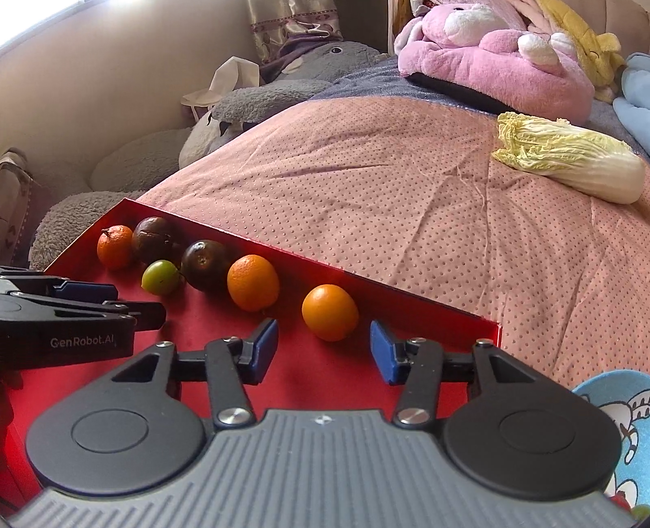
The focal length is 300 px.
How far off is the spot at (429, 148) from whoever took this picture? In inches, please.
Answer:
12.4 inches
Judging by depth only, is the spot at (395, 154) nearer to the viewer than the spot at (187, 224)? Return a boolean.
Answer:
False
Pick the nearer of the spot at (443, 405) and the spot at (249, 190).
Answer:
The spot at (443, 405)
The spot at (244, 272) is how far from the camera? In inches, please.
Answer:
7.1 inches
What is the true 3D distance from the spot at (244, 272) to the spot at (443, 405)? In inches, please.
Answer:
5.4 inches
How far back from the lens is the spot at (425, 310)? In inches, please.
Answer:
6.3 inches
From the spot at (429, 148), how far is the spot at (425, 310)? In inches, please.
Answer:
8.9 inches
